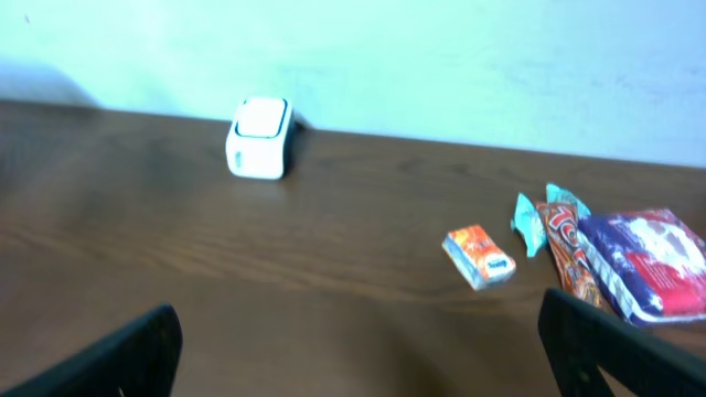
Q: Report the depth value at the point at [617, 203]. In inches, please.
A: 21.1 in
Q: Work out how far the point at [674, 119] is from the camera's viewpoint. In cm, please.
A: 56.7 cm
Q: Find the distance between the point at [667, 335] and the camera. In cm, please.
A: 37.7 cm
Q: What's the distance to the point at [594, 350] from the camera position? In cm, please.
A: 7.5 cm
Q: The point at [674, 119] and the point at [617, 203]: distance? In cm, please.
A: 17.9 cm
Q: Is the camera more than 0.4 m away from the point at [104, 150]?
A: Yes
